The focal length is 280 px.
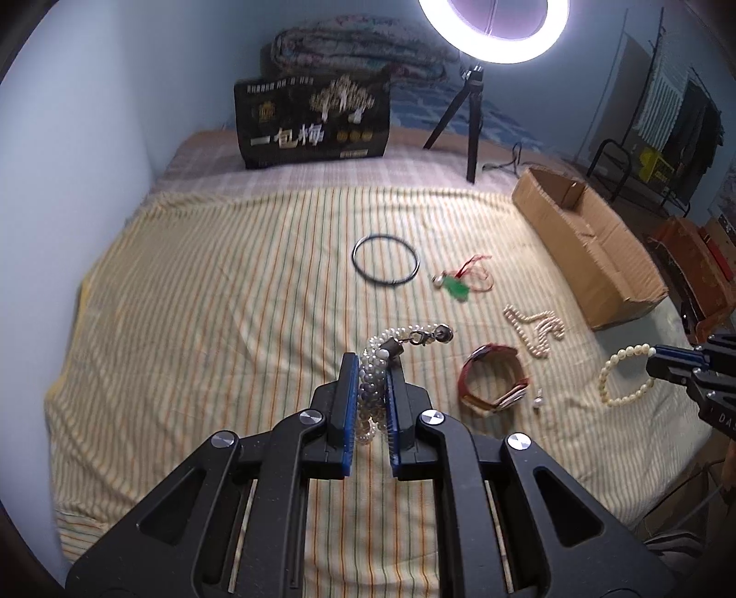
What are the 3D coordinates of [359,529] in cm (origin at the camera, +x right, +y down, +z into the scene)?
(-0.6, 16.4, 14.3)

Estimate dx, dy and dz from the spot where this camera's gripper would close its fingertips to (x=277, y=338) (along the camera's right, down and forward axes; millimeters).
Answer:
(-76, 6, 96)

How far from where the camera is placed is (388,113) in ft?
1.27

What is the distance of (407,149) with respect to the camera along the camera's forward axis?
1.563 feet

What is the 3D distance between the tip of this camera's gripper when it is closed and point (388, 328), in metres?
0.11

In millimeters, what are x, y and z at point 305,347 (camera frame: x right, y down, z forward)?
(-52, 46, 224)

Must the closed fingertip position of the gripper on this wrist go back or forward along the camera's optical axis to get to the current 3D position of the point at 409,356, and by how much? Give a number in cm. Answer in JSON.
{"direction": "forward", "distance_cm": 9.9}

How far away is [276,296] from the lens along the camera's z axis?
251 mm

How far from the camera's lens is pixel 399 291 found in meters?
0.27

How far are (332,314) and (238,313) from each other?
0.279 ft

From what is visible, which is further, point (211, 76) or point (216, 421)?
point (211, 76)

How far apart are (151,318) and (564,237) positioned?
1.544 feet

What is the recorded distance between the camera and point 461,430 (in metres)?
0.07

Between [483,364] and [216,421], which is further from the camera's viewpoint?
[483,364]

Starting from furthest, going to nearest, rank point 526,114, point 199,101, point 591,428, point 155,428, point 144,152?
1. point 526,114
2. point 199,101
3. point 144,152
4. point 591,428
5. point 155,428

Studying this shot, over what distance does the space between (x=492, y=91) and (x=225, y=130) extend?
1.66 m

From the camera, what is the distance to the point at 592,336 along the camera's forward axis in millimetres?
254

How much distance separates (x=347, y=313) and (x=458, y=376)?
11.1 centimetres

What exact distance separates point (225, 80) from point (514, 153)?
0.78m

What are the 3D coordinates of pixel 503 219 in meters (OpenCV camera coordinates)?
(0.192, -0.101, 0.363)

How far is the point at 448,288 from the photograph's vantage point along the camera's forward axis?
0.908ft

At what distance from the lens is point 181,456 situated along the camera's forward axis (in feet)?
0.50

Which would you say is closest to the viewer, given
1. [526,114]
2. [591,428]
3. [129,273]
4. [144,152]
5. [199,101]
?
[591,428]

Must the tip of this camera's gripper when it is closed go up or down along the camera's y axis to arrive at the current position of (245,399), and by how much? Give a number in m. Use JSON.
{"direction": "down", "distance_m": 0.049}

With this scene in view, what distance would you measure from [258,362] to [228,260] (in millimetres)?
121

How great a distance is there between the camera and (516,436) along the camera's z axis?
0.07 metres

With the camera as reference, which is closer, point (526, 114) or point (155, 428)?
point (155, 428)
